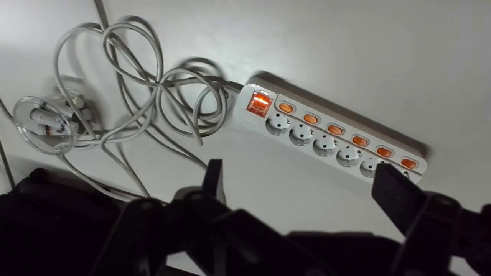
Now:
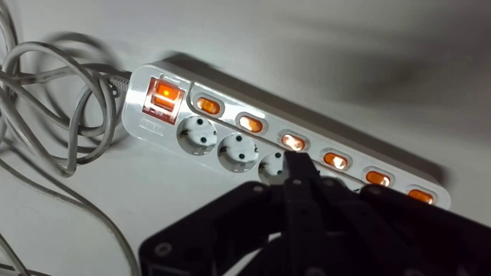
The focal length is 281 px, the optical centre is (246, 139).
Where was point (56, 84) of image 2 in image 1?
[184, 87]
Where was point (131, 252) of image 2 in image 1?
[223, 190]
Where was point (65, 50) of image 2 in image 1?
[193, 67]
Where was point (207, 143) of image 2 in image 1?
[281, 127]
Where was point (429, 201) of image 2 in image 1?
[413, 166]
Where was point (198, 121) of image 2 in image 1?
[277, 114]
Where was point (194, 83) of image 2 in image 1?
[278, 94]
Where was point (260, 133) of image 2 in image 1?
[315, 124]
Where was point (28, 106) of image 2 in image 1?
[167, 100]
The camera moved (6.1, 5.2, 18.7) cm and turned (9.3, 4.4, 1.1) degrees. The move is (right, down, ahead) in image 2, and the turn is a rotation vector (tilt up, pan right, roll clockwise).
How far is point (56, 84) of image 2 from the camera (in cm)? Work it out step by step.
In image 1: (184, 87)
Lens distortion: small
Without the rotation = (184, 87) rotated by (-9.3, -4.4, -1.1) degrees = (162, 134)
Disparity in x = 162 - 56 = 106 px
Pixels from centre = 162 - 246 = -84 px
Depth = (focal length · move right - pixels from centre · move ahead) / disparity = (281 · 6.1 - (-84) · 18.7) / 106 = (1714.1 - (-1570.8)) / 106 = 3284.9 / 106 = 31.0 cm
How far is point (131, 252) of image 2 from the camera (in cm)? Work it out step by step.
In image 1: (223, 190)
Lens distortion: small
Without the rotation = (223, 190) rotated by (-9.3, -4.4, -1.1) degrees = (201, 240)
Disparity in x = 201 - 131 = 70 px
Pixels from centre = 201 - 246 = -45 px
Depth = (focal length · move right - pixels from centre · move ahead) / disparity = (281 · 6.1 - (-45) · 18.7) / 70 = (1714.1 - (-841.5)) / 70 = 2555.6 / 70 = 36.5 cm
